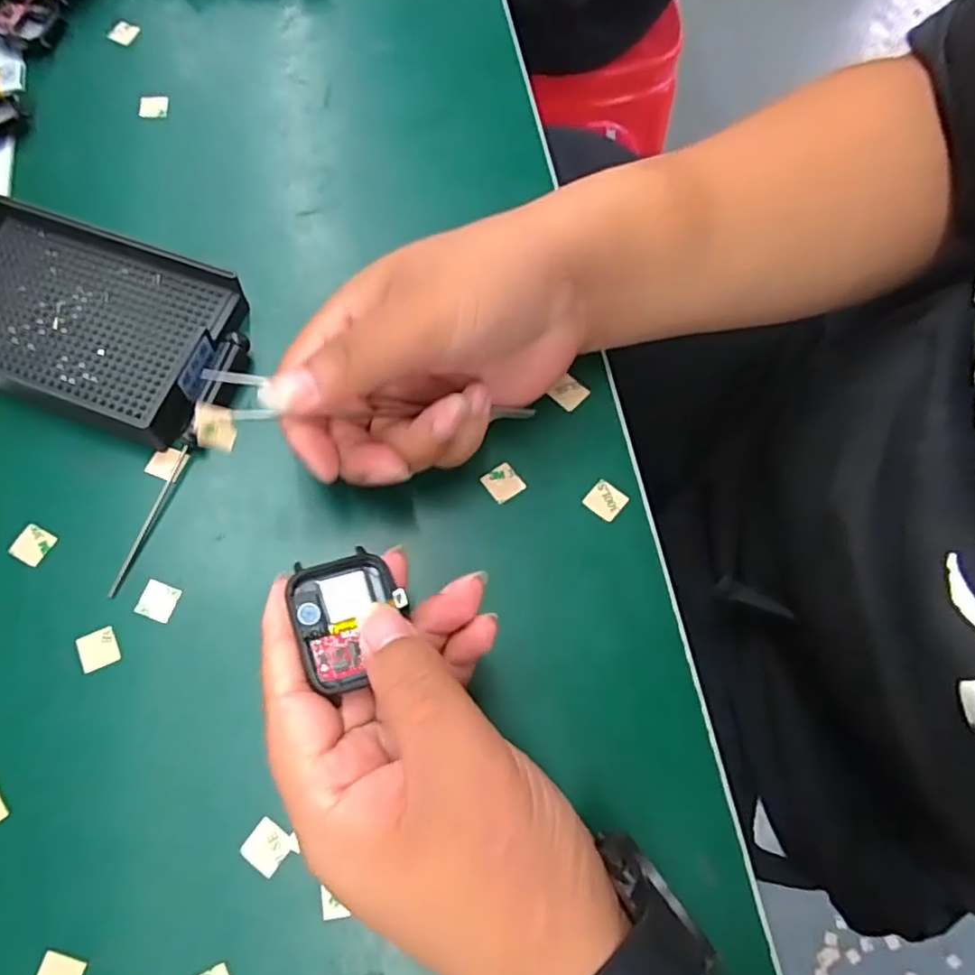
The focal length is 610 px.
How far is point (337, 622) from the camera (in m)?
0.20
